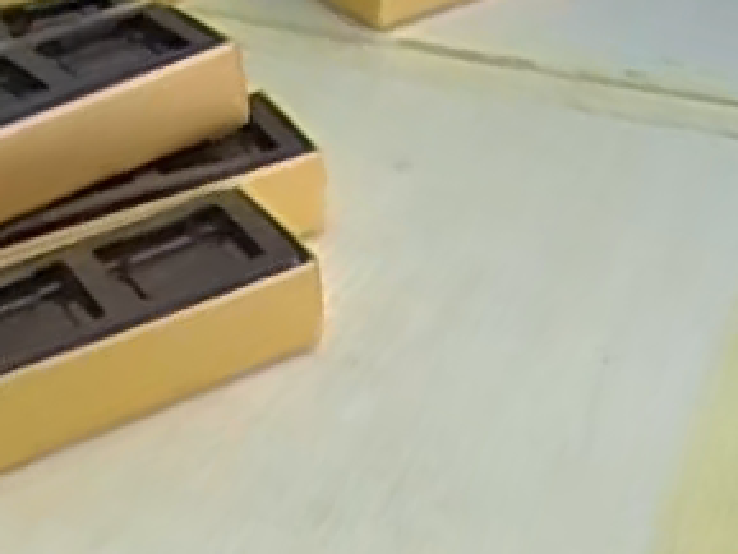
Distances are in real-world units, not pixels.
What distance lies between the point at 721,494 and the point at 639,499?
2.2 centimetres

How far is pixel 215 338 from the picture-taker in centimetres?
43.6

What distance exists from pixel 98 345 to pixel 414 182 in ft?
0.540

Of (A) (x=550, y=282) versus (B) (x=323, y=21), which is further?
(B) (x=323, y=21)

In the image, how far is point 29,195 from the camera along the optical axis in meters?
0.468

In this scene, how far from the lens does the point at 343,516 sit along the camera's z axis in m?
0.412

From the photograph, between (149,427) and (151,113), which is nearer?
(149,427)

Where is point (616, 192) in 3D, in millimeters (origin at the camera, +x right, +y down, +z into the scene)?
(87, -30, 529)

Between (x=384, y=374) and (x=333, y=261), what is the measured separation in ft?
0.186

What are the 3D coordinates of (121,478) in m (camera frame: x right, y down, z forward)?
(-0.066, 0.054, 0.418)

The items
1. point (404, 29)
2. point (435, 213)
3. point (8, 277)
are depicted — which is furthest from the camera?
point (404, 29)

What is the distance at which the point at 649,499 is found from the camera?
0.411 meters

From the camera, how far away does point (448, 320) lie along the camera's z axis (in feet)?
1.582

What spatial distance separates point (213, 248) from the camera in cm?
46.4

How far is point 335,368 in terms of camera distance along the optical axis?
46.0cm

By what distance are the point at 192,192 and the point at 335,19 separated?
205 millimetres

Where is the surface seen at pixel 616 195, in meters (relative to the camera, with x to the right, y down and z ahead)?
(0.087, -0.029, 0.528)

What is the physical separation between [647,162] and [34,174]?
0.219 meters

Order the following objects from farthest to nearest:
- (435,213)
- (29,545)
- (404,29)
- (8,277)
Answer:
(404,29) → (435,213) → (8,277) → (29,545)

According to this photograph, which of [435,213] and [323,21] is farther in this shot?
[323,21]

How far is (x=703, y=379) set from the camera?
0.449 m

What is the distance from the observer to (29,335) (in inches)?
17.24

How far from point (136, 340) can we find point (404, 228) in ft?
0.415
